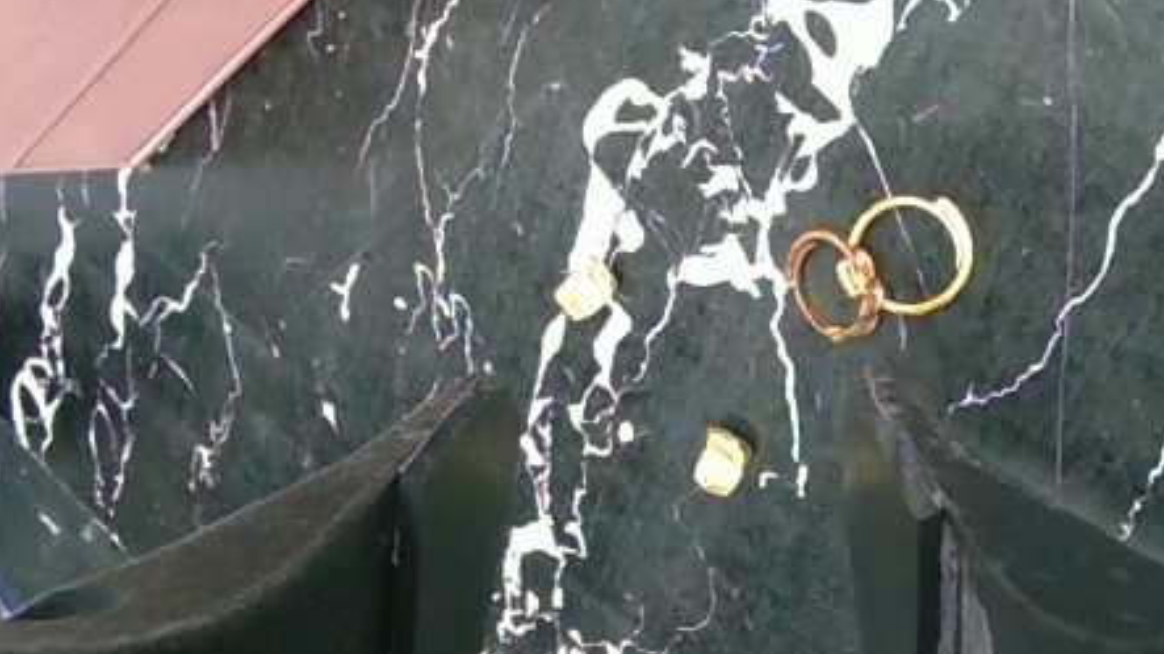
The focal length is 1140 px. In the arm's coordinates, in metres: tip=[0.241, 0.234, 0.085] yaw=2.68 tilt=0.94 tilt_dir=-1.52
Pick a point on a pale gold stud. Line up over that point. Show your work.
Pale gold stud: at (723, 460)
Spot straight below the gripper: (900, 329)
Offset right in the image: about -0.037 m
Offset up in the image: about -0.029 m
Image right, in the arm's axes = (cos(yaw), sin(yaw)) = (cos(2.68), sin(2.68)) = (-0.895, 0.445)
Image up, in the arm's axes = (-sin(yaw), cos(yaw)) = (-0.445, -0.895)
Move = offset right * image right + offset up * image up = -0.037 * (-0.895, 0.445) + (-0.029) * (-0.445, -0.895) = (0.046, 0.009) m
New position = tip + move = (0.241, 0.234) + (0.046, 0.009) = (0.287, 0.243) m
Length of the move = sqrt(0.046^2 + 0.009^2) = 0.047 m
Already lined up (within 0.02 m)? 0.047 >= 0.02, so no
